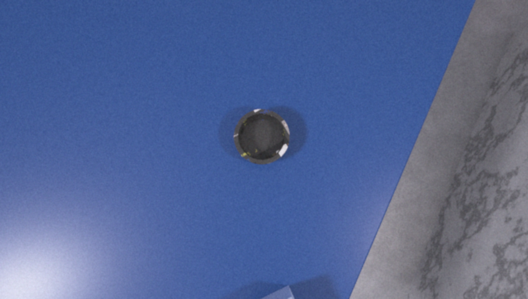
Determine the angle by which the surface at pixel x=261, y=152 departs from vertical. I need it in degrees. ~90 deg
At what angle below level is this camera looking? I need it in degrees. ~82 deg
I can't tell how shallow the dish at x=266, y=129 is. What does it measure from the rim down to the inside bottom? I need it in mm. ~19 mm
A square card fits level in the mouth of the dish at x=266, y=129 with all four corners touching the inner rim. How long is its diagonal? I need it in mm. ~48 mm
